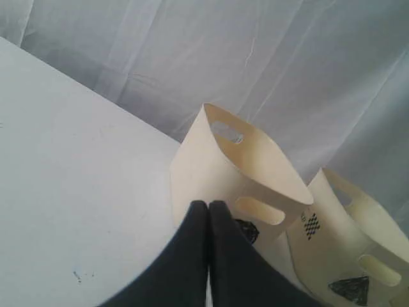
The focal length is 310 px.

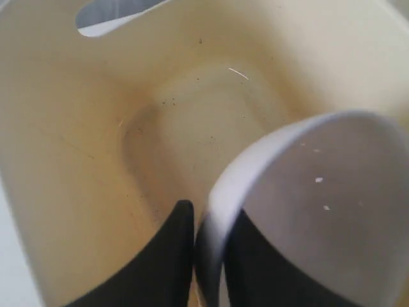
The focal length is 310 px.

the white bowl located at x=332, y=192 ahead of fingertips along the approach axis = 0.042 m.
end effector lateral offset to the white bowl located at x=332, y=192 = 0.065 m right.
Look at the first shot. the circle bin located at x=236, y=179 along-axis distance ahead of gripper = 0.252 m.
